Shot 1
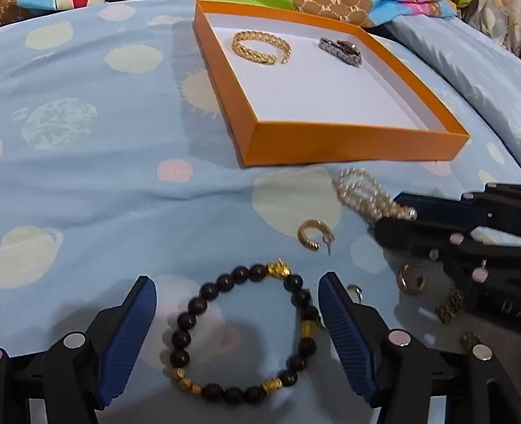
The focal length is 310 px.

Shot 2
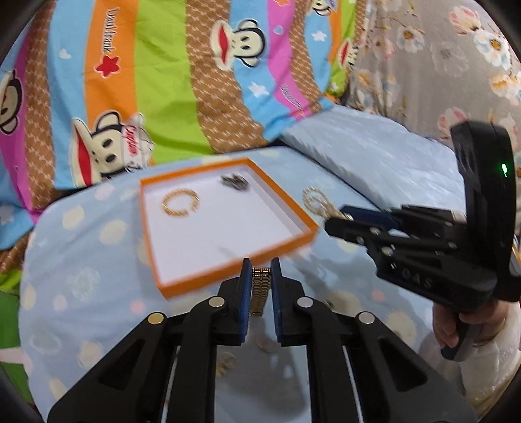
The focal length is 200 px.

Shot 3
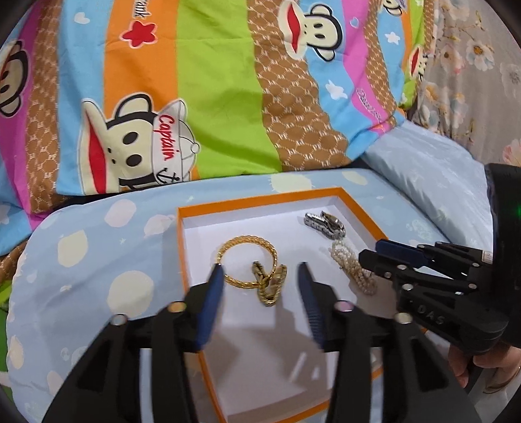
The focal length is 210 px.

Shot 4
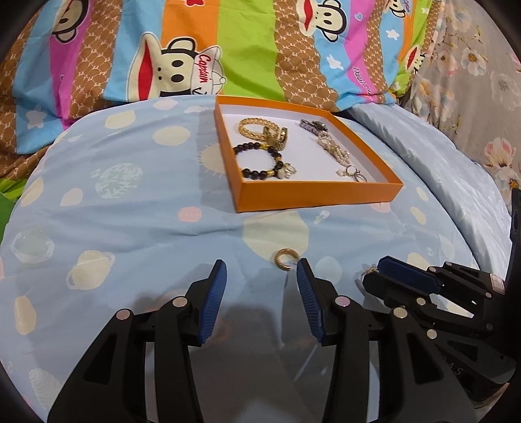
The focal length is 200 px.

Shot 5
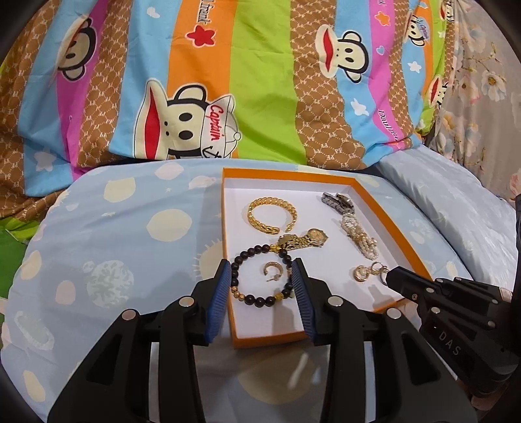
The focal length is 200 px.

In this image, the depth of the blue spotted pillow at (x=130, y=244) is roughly 7 inches.
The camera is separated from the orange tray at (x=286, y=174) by 11 inches.
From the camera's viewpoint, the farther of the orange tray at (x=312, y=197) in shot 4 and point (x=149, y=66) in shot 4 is point (x=149, y=66) in shot 4.
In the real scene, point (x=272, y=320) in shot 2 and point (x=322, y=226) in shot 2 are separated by 6 inches, point to point.
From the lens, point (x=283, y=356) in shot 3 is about 5 inches away.
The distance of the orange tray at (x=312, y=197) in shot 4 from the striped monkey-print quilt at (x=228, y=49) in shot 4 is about 16 inches.
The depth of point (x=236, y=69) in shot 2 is 19 inches.
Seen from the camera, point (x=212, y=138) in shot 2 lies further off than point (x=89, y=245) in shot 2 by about 10 inches.
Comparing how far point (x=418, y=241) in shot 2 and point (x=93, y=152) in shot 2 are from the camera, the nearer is point (x=418, y=241) in shot 2.
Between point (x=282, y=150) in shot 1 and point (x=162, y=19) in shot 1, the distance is 9 inches.
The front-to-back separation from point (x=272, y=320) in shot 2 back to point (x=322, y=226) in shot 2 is 4 inches.
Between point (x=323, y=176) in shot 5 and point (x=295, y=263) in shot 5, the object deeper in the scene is point (x=323, y=176) in shot 5.
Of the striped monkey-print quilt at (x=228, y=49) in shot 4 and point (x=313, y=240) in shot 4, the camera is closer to point (x=313, y=240) in shot 4.
